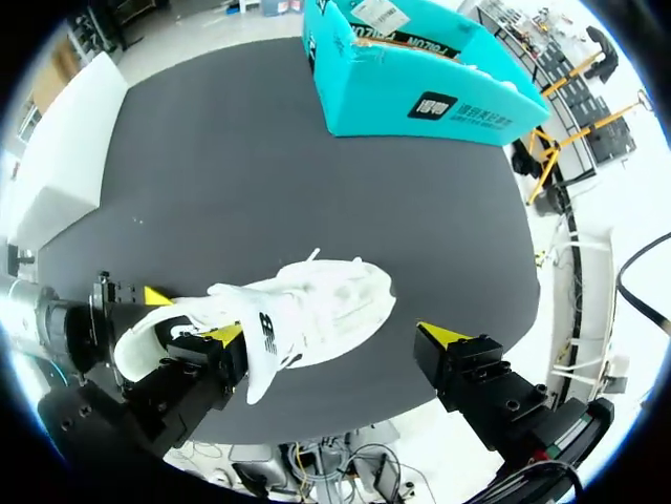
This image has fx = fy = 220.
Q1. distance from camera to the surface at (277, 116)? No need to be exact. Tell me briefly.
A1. About 27 cm from the camera.

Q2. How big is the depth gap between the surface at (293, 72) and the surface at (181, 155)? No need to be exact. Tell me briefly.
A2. Around 4 cm, I think.

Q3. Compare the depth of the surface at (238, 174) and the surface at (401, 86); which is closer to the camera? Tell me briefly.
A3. The surface at (401, 86) sits closer.

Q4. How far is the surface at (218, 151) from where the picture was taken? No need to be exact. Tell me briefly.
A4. Around 25 cm.

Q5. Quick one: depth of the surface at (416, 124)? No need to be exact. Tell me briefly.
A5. It's about 27 cm away.

